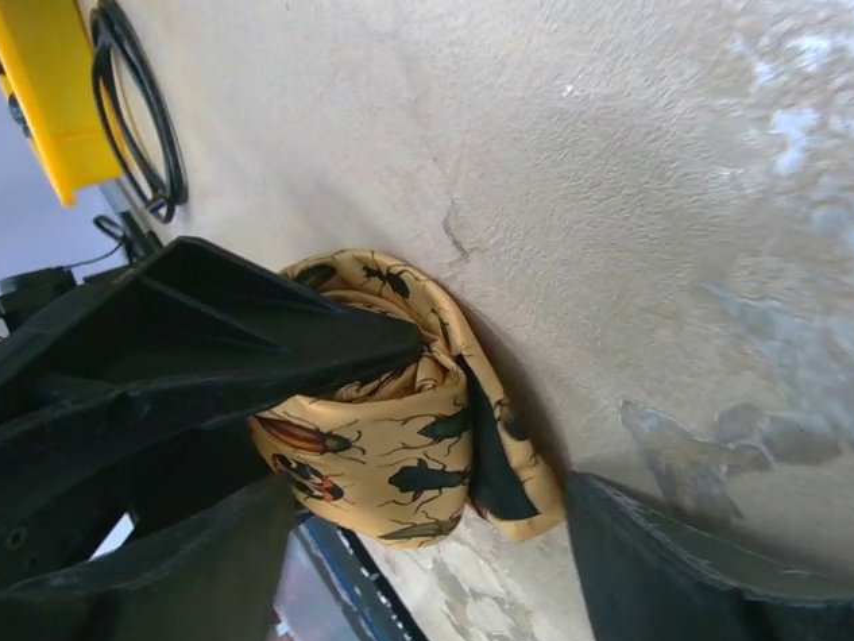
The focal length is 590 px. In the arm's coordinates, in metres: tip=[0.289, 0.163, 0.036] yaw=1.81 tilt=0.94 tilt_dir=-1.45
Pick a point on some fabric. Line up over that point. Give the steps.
Fabric: at (401, 448)
Going straight down, the gripper lands at: (495, 436)
Gap right in the image ~ -0.014 m
Gap up in the image ~ -0.004 m
Image right, in the arm's axes = (cos(yaw), sin(yaw)) = (cos(1.81), sin(1.81)) = (-0.237, 0.972)
Image up, in the arm's axes = (-sin(yaw), cos(yaw)) = (-0.972, -0.237)
Move = gap right * image right + gap up * image up = -0.014 * (-0.237, 0.972) + (-0.004) * (-0.972, -0.237) = (0.007, -0.013) m
New position = tip + move = (0.289, 0.163) + (0.007, -0.013) = (0.296, 0.150) m
Length of the move = sqrt(0.007**2 + (-0.013)**2) = 0.015 m
Lined up before moving (within 0.02 m)? 0.015 < 0.02, so yes
